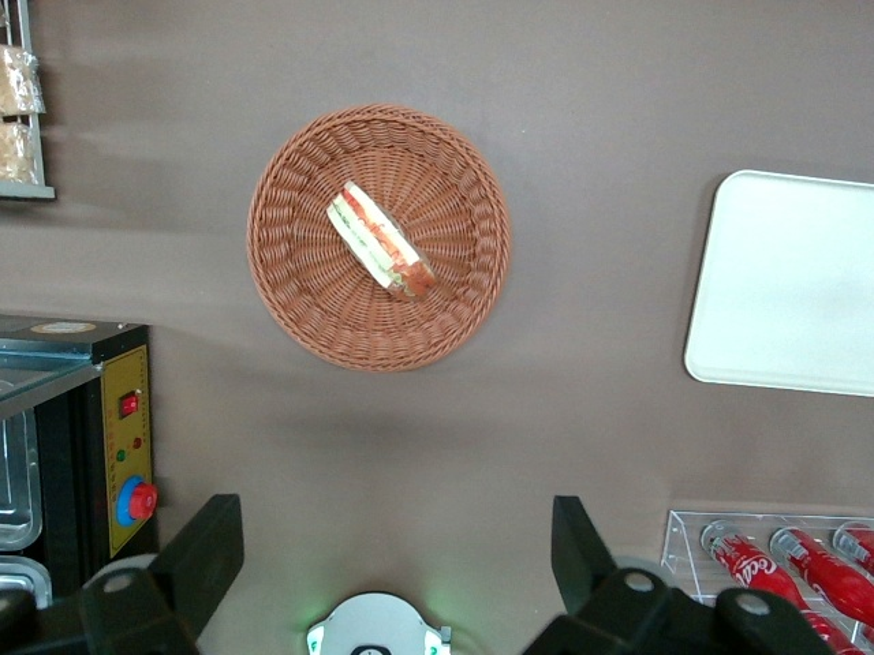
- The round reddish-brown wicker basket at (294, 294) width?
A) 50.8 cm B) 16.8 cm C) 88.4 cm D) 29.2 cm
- D
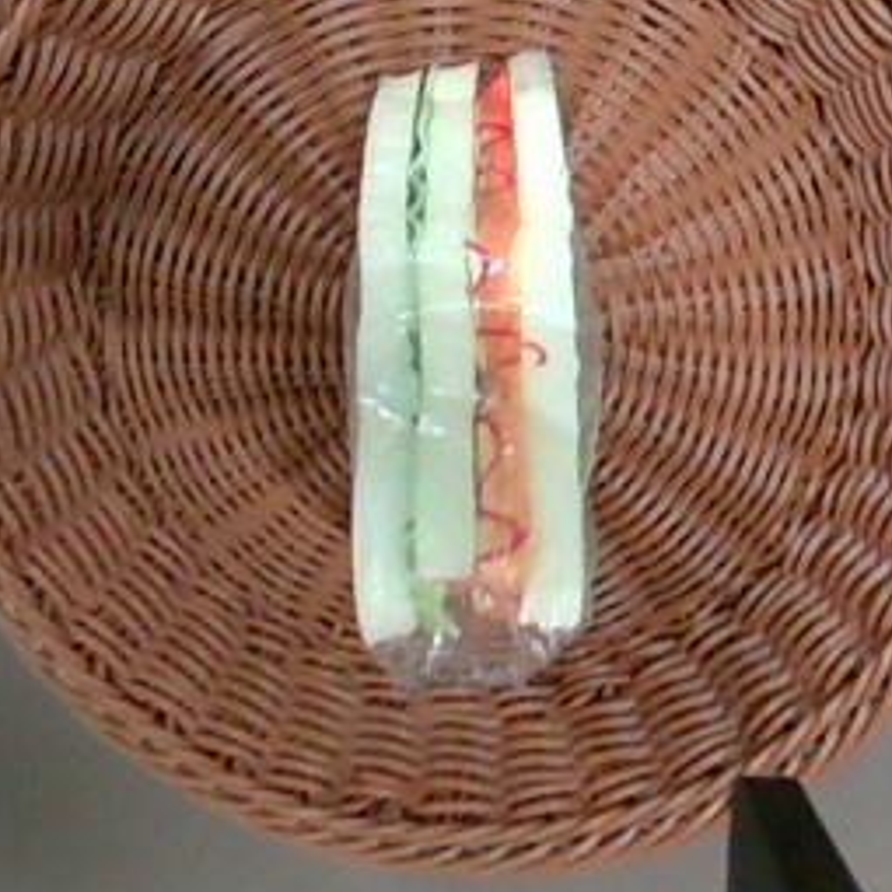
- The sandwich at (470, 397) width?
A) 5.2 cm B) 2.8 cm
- A
